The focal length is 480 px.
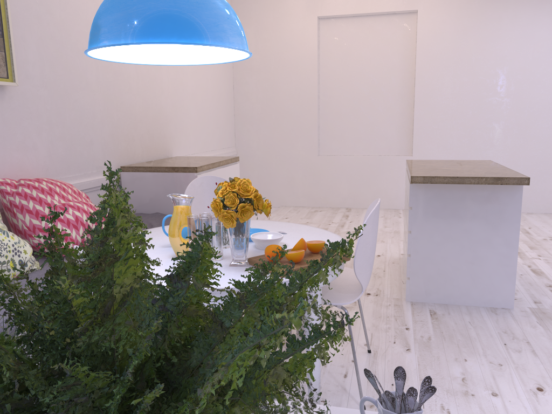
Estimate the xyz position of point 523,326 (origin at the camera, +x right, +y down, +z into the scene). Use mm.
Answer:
(1417, 684, 2740)

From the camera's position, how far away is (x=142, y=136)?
4202 millimetres

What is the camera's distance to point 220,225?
1917 millimetres

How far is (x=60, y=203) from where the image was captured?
2.65 metres

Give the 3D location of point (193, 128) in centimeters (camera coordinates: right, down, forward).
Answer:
(-91, -87, 527)

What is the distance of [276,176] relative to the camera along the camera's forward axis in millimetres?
6607

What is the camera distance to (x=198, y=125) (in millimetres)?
5401

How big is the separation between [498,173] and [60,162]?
2810 mm

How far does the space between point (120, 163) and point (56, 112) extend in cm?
81

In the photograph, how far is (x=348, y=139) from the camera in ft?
21.1

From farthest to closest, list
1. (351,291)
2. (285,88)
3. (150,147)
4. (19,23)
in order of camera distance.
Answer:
(285,88) > (150,147) > (19,23) > (351,291)

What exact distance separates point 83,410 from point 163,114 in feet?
14.4

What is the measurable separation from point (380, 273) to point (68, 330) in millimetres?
3474

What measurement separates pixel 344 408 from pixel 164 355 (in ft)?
2.07

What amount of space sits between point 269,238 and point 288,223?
0.43m

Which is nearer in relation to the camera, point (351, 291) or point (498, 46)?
point (351, 291)

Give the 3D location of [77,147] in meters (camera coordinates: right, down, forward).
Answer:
(-1.39, -0.42, 3.35)

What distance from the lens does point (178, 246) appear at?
1.95m

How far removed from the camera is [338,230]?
16.9 ft

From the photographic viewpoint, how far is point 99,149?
3.60 meters

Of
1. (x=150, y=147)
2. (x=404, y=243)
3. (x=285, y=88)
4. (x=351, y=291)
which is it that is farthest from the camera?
(x=285, y=88)

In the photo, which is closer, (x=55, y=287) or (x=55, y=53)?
(x=55, y=287)

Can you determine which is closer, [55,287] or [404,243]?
[55,287]
